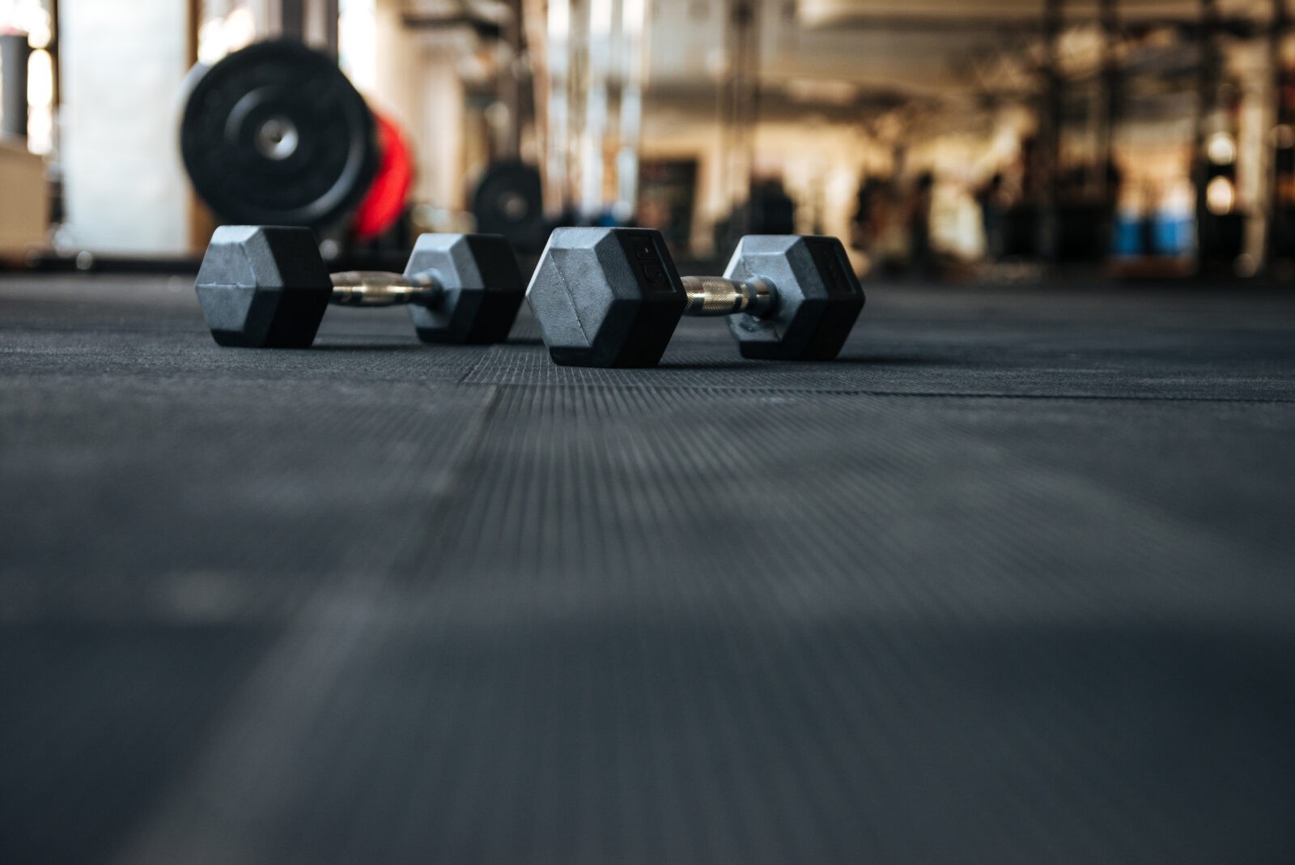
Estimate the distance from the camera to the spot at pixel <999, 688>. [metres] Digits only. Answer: 0.95
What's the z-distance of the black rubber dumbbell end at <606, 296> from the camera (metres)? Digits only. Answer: 1.63
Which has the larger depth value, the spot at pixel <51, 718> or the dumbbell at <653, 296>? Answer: dumbbell at <653, 296>
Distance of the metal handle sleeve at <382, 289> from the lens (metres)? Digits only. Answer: 1.83
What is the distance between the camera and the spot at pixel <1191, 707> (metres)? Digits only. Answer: 0.93
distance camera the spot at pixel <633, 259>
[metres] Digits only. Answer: 1.62
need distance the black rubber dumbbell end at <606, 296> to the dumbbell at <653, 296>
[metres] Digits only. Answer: 0.04
